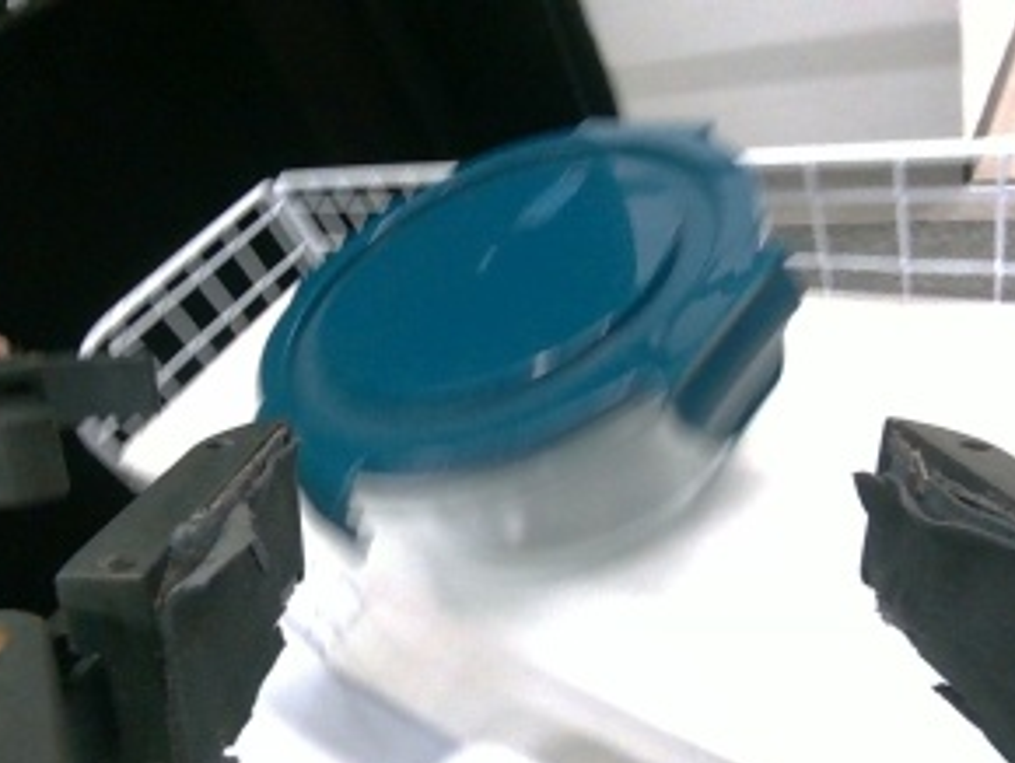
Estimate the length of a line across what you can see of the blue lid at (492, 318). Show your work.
Physical size ≈ 14.5 cm
Opposite edges: (261, 371), (783, 252)
Apparent size = √((783 - 261)² + (371 - 252)²) = 535 px
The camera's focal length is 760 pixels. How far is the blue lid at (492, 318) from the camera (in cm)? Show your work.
Depth = focal length × physical size / apparent size = 760 × 14.5 / 535 = 20.6 cm
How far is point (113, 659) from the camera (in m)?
0.07
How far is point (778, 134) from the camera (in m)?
1.76
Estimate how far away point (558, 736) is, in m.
0.38
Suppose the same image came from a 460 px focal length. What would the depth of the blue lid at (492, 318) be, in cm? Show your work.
Depth = focal length × physical size / apparent size = 460 × 14.5 / 535 = 12.5 cm
